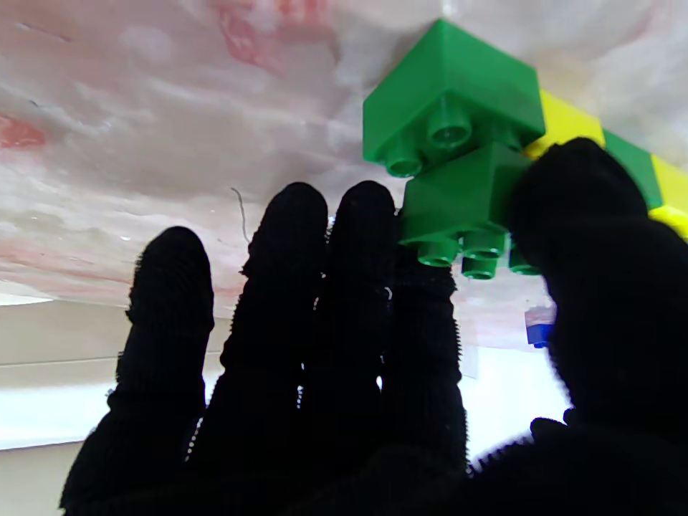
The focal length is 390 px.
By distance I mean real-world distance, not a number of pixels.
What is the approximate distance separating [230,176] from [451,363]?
106 mm

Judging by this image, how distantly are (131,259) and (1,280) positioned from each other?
6.96 inches

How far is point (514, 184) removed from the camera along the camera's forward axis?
0.285ft

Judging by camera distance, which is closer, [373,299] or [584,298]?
[584,298]

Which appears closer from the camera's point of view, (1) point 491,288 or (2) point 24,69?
(2) point 24,69

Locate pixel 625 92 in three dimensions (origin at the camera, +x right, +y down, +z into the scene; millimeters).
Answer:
(75, -44, 107)

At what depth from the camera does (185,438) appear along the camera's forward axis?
0.092 meters

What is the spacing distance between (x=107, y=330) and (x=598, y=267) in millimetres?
457

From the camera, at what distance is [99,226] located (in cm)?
20.7

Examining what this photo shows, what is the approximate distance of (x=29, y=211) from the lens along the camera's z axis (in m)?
0.191

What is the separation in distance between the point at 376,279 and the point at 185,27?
0.075 m

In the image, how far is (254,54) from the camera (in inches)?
3.78

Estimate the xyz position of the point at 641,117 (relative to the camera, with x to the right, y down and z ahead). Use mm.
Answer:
(86, -40, 116)

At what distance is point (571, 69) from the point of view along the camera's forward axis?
0.100m

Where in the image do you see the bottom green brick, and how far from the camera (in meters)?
[450,99], 0.084 meters

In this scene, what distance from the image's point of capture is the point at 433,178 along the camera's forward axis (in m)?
0.102

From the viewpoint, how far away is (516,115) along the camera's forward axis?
0.292 ft
